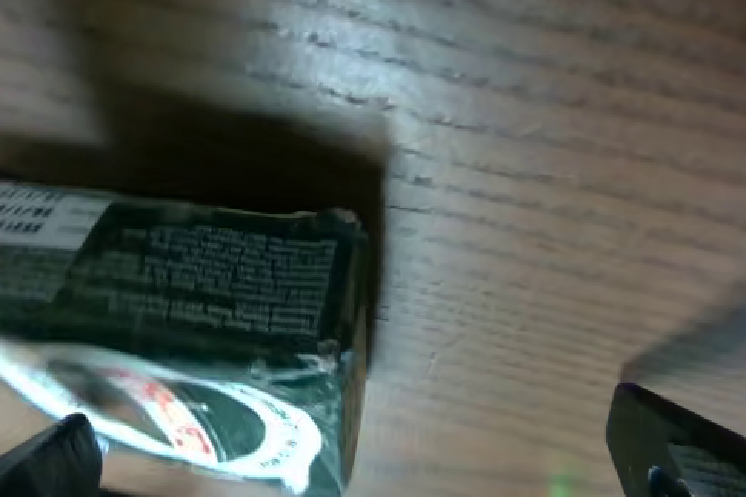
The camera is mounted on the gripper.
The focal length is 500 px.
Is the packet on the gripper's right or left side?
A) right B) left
B) left
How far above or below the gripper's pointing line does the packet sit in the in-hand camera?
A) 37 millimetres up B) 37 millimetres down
A) 37 millimetres up
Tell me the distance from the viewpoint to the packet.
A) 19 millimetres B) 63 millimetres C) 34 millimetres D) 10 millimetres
B) 63 millimetres
